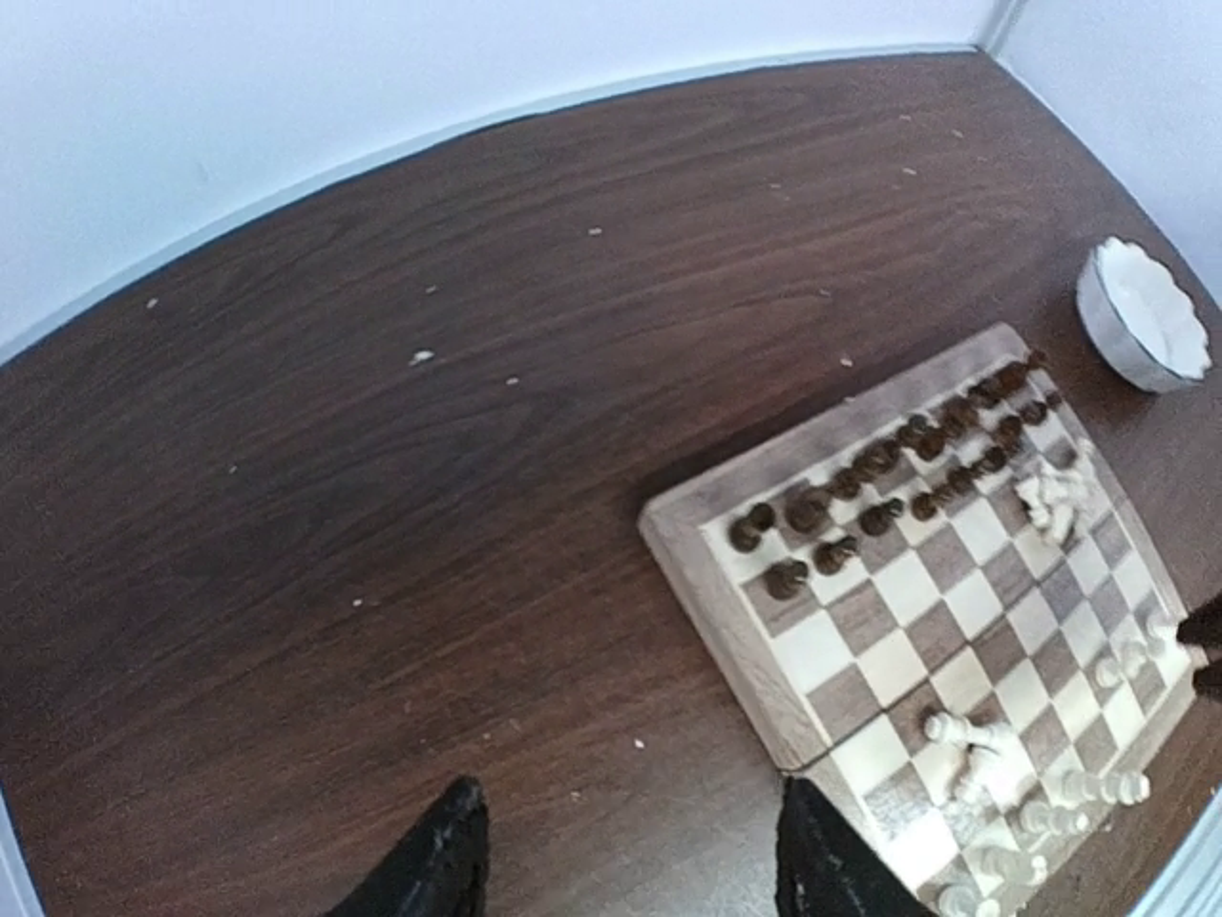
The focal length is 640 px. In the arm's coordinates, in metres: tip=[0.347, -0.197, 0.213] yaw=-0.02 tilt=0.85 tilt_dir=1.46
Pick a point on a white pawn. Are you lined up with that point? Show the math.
White pawn: at (1016, 868)
Spot straight below the gripper: (589, 769)
Gap right in the picture ≈ 0.216 m
Gap up in the picture ≈ -0.071 m
Picture right, in the arm's axes = (cos(yaw), sin(yaw)) = (cos(-0.02), sin(-0.02)) = (1.000, -0.020)
Picture up, in the arm's axes = (-sin(yaw), cos(yaw)) = (0.020, 1.000)
Move = gap right * picture right + gap up * picture up = 0.216 * (1.000, -0.020) + (-0.071) * (0.020, 1.000) = (0.215, -0.075) m
Goal = tip + move = (0.347, -0.197) + (0.215, -0.075) = (0.562, -0.272) m
Distance to move = sqrt(0.215^2 + (-0.075)^2) = 0.228 m
Lined up (within 0.02 m)? 0.228 >= 0.02, so no
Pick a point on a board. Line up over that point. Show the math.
Board: at (961, 616)
Spot straight below the gripper: (589, 769)
Gap right in the picture ≈ 0.187 m
Gap up in the picture ≈ 0.067 m
Picture right, in the arm's axes = (cos(yaw), sin(yaw)) = (cos(-0.02), sin(-0.02)) = (1.000, -0.020)
Picture up, in the arm's axes = (-sin(yaw), cos(yaw)) = (0.020, 1.000)
Move = gap right * picture right + gap up * picture up = 0.187 * (1.000, -0.020) + 0.067 * (0.020, 1.000) = (0.188, 0.063) m
Goal = tip + move = (0.347, -0.197) + (0.188, 0.063) = (0.535, -0.134) m
Distance to move = sqrt(0.188^2 + 0.063^2) = 0.198 m
Lined up before moving (within 0.02 m)? 0.198 >= 0.02, so no
